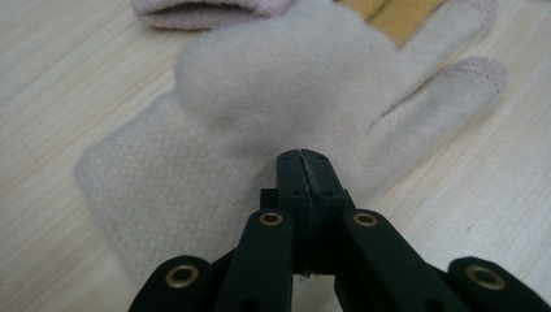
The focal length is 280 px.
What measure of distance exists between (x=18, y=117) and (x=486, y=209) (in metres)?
0.217

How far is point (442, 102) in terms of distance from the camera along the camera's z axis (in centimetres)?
10.2

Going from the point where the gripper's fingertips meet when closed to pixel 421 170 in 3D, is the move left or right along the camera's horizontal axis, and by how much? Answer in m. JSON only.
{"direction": "right", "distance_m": 0.049}

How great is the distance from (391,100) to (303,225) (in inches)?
2.34

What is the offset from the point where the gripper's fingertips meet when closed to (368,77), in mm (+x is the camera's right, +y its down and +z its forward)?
(29, -40, 3)

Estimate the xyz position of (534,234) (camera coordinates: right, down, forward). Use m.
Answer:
(0.095, 0.029, 0.103)

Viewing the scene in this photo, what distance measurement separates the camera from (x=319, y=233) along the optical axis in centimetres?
7.6

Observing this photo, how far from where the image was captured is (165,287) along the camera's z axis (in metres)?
0.053

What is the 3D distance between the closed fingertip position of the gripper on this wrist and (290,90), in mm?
34

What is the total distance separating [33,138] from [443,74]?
0.619 ft

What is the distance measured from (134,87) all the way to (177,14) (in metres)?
0.043

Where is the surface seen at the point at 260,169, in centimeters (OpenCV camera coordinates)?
(-0.5, 0.5, 10.0)

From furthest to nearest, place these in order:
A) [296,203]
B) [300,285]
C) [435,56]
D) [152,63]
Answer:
[152,63] > [435,56] > [300,285] > [296,203]

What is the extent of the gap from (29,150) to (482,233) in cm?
20.1

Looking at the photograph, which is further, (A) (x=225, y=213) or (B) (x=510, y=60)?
(B) (x=510, y=60)

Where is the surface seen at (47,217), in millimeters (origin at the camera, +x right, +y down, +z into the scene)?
(-100, 27, 122)

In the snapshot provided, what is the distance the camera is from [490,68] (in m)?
0.113

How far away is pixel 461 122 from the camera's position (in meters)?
0.116

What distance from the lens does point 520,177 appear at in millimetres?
110

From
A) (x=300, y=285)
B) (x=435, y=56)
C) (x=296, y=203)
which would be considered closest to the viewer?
(x=296, y=203)

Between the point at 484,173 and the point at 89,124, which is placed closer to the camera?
the point at 484,173

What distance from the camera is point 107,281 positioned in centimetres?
11.1

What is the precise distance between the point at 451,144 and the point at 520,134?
29 millimetres

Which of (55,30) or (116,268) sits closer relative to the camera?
(116,268)

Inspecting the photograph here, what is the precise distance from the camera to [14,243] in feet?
0.391

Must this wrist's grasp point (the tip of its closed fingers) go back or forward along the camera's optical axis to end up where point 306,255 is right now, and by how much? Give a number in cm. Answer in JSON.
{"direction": "back", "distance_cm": 3.6}

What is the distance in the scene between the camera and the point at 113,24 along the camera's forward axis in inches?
6.20
